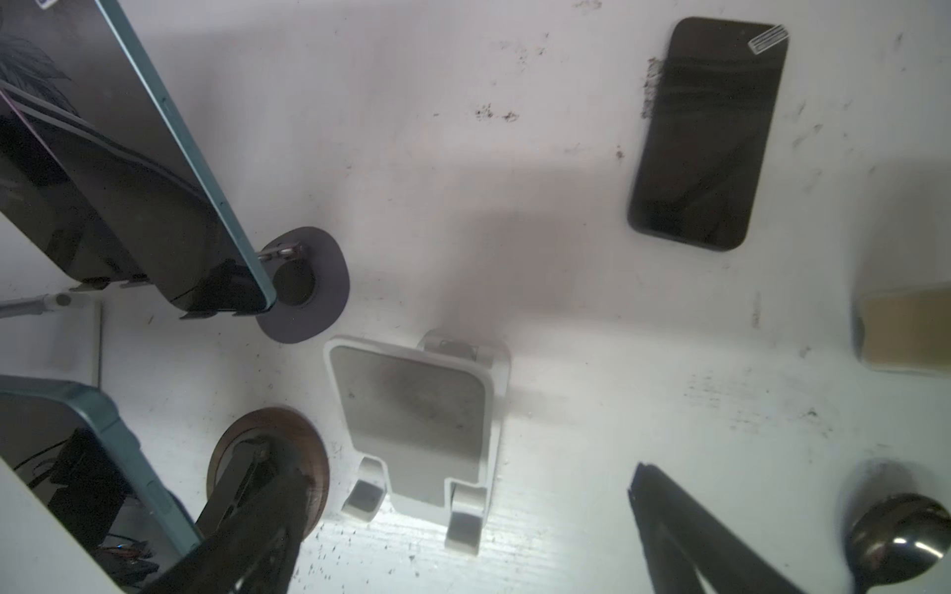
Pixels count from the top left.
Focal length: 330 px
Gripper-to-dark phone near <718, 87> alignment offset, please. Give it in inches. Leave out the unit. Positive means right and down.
6.5, -4.1
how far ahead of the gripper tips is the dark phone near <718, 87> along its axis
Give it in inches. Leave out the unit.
7.8
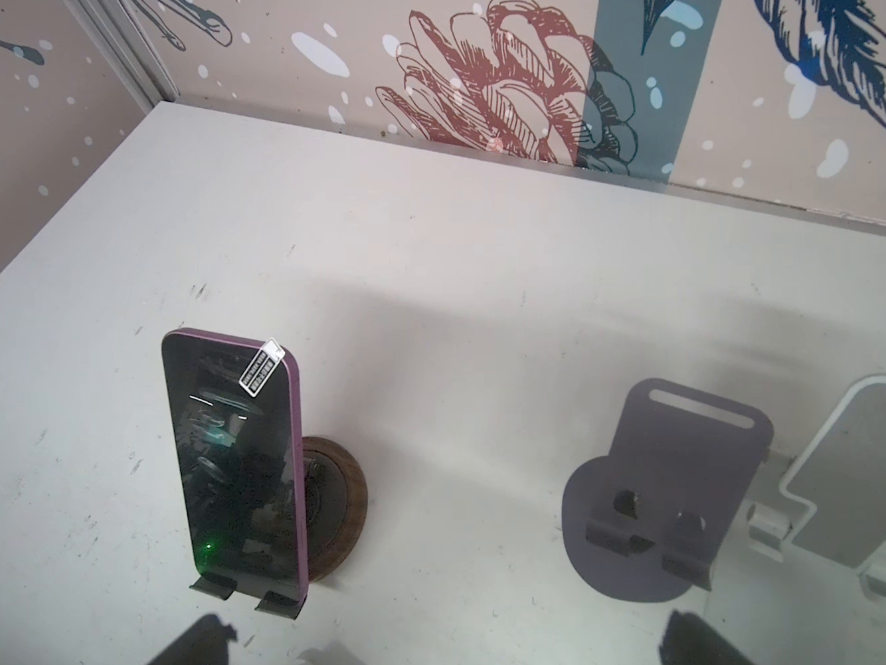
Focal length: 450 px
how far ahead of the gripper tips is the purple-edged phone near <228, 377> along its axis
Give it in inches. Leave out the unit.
5.0
